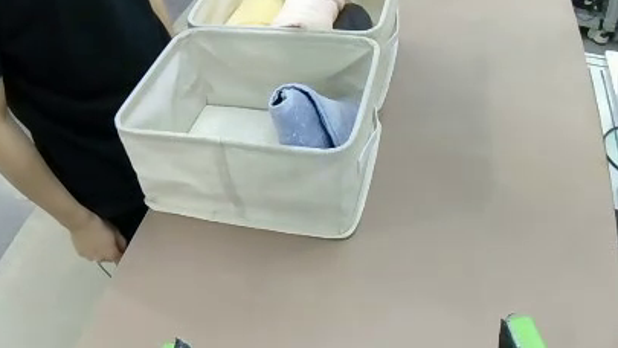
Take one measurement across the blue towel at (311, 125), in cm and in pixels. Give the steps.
Physical size: about 5.7 cm
Opposite edges: (310, 147), (315, 92)
Apparent size = sqrt((315 - 310)^2 + (147 - 92)^2) = 55 px
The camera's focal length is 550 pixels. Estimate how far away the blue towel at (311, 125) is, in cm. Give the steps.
Depth = focal length * physical size / apparent size = 550 * 5.7 / 55 = 57.0 cm
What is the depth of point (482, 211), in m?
0.649
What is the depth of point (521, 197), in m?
0.657
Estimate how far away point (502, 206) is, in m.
0.650
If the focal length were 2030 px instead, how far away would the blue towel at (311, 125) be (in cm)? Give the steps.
Depth = focal length * physical size / apparent size = 2030 * 5.7 / 55 = 210.4 cm
